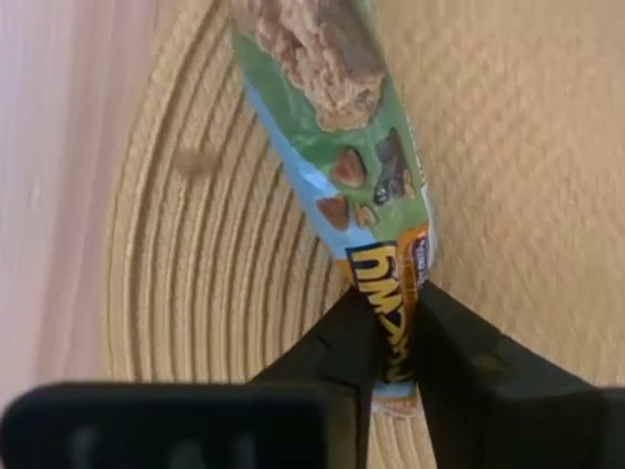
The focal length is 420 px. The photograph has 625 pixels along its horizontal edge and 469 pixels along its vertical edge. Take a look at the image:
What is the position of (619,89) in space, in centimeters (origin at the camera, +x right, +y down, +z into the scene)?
(7.7, -3.7, 9.8)

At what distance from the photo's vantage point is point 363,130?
8.1 centimetres

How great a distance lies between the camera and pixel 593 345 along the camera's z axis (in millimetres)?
110

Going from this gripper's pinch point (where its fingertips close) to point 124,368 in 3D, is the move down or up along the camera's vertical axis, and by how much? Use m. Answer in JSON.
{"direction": "down", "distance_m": 0.018}

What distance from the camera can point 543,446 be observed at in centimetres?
4.7

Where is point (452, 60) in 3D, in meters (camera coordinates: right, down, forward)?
(0.034, -0.043, 0.100)

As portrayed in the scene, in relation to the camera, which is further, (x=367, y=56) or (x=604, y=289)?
(x=604, y=289)

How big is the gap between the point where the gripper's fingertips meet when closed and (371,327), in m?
0.029

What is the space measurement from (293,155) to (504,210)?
0.190ft

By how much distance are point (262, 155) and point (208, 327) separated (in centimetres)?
4.8

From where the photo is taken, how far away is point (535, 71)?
0.325 ft

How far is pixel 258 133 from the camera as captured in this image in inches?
4.18

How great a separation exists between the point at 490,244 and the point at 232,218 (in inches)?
2.66

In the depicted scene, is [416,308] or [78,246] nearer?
[416,308]

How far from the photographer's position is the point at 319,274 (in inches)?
4.36

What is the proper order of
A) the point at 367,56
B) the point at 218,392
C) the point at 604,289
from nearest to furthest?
the point at 218,392 < the point at 367,56 < the point at 604,289

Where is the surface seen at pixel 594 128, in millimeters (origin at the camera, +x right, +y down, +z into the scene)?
(72, -27, 100)

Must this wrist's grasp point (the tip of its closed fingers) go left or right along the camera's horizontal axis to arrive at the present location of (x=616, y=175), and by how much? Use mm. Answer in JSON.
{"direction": "right", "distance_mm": 58}

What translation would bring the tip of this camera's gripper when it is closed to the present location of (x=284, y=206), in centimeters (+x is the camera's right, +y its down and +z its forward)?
(-2.8, -2.5, 0.0)

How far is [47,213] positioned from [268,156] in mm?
59

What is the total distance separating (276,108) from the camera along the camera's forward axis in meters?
0.084

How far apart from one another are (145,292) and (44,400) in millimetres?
82

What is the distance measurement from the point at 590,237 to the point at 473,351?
63mm

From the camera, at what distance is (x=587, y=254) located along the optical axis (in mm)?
106

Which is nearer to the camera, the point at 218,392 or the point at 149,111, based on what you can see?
the point at 218,392

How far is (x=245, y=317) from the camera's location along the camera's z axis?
114 millimetres

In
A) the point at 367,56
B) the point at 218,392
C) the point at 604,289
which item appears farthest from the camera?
the point at 604,289
